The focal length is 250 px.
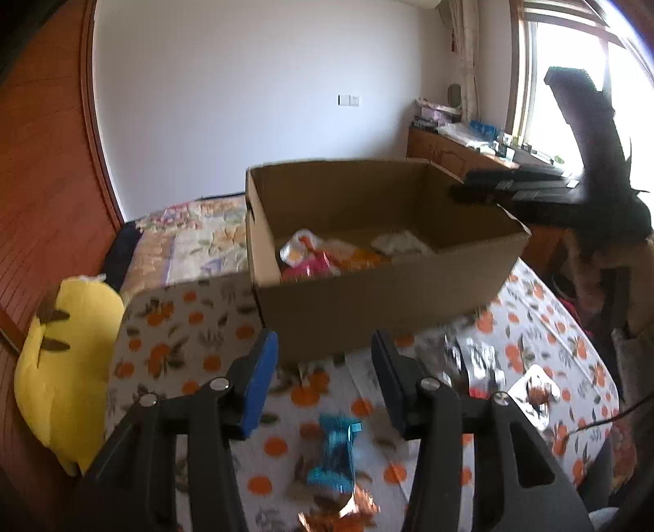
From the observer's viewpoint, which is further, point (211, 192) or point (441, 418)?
point (211, 192)

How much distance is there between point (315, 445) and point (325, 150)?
6.573ft

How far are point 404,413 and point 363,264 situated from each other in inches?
10.66

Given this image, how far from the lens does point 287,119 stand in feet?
5.219

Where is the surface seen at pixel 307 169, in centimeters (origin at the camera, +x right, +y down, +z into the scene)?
(-2.5, -14.7, 34.1)

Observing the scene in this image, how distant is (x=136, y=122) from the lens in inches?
46.42

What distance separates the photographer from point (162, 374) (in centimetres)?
21.6

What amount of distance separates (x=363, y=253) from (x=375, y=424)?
0.728 feet

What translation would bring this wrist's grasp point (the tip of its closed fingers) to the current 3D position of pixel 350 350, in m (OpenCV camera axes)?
(0.026, 0.046, 0.118)

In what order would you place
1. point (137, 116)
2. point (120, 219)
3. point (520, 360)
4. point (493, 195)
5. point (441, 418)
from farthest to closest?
point (137, 116) > point (120, 219) > point (520, 360) > point (493, 195) > point (441, 418)

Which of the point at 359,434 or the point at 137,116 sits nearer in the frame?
the point at 359,434

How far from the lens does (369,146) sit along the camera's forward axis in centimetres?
191.0

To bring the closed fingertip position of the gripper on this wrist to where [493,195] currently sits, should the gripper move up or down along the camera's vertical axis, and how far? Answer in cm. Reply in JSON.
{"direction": "up", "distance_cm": 8.9}

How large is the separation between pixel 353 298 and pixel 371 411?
0.372ft

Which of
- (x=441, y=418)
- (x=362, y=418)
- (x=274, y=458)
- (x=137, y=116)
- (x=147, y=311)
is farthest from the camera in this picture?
(x=137, y=116)

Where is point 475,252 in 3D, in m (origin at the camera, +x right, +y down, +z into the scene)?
(0.134, -0.017, 0.195)

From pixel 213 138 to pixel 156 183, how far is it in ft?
1.880

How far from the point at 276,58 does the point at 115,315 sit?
1810mm

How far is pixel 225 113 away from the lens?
1417mm

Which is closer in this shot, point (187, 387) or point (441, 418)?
point (441, 418)

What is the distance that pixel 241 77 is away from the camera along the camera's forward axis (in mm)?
1278

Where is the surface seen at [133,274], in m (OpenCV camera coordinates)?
(-0.592, 0.009, 0.608)

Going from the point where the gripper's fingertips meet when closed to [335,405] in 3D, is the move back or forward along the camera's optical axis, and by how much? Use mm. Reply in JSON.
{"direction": "forward", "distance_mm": 78}

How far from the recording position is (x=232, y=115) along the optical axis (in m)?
1.447

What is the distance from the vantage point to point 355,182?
37.3cm

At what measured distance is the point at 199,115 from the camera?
135.6 cm

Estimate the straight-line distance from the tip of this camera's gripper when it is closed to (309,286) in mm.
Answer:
41
